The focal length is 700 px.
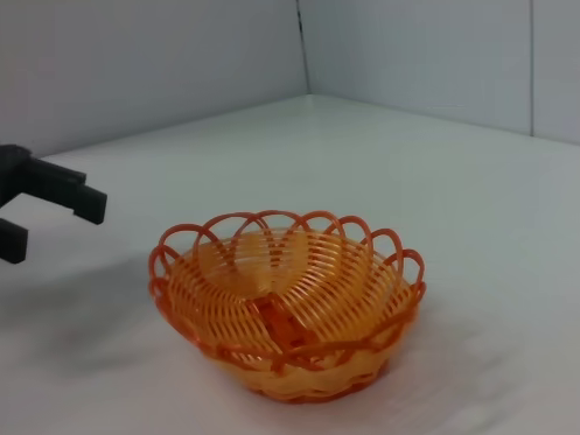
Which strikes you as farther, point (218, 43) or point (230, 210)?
point (218, 43)

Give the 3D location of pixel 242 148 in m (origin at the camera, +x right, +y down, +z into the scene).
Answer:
(-0.050, -0.073, 0.748)

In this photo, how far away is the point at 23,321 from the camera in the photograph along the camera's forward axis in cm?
43.4

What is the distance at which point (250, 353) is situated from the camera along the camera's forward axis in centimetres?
28.8

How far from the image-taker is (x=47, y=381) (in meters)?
0.365

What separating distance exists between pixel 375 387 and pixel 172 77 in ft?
2.109

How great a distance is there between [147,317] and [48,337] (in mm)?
55

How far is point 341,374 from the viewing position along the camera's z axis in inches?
11.56

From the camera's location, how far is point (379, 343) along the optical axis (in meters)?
0.295

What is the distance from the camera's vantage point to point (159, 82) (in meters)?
0.876

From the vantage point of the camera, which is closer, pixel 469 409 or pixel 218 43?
pixel 469 409

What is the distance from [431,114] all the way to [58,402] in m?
0.531

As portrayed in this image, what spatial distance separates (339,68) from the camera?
89.4 cm

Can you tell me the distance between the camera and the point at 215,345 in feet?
0.960

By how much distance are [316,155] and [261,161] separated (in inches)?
2.13

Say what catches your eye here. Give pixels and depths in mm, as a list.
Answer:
- basket [287, 315]: 379 mm

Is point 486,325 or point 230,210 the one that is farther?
point 230,210

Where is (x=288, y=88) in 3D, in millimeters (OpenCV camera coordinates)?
(-2, -177, 964)
